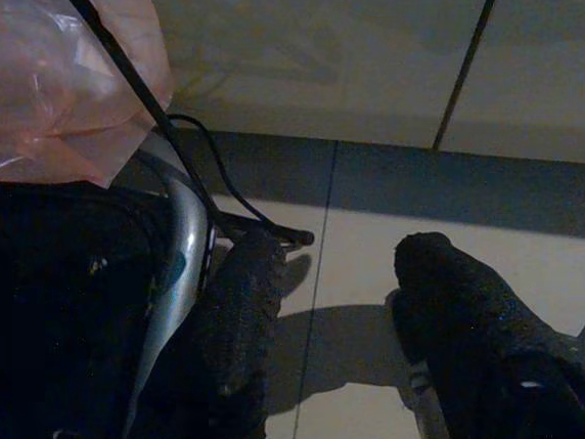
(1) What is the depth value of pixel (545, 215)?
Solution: ~578 mm
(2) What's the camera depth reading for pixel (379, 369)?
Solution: ~598 mm
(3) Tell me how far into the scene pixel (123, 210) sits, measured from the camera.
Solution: ~291 mm
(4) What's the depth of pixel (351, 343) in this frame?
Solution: ~614 mm
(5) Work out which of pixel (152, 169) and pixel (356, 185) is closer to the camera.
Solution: Pixel (152, 169)
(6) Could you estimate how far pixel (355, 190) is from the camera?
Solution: ~644 mm
